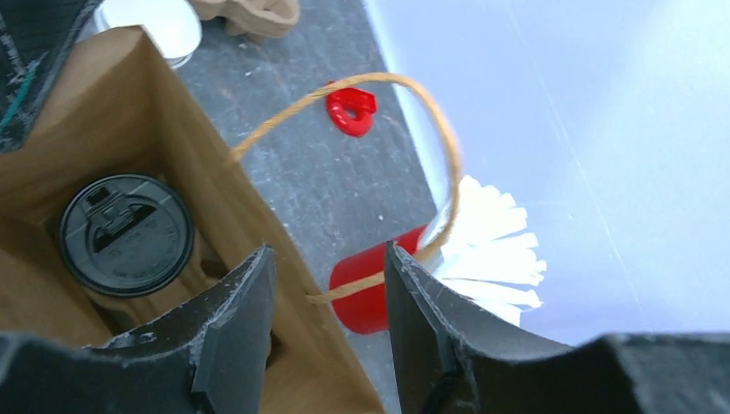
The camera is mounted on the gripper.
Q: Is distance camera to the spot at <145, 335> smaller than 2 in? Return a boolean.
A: False
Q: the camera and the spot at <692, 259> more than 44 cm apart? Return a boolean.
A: True
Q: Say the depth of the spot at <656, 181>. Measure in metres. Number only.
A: 0.612
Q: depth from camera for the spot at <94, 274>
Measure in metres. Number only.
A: 0.284
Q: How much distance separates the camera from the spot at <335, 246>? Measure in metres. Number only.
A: 0.611
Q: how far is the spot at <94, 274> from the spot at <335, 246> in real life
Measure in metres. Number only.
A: 0.356
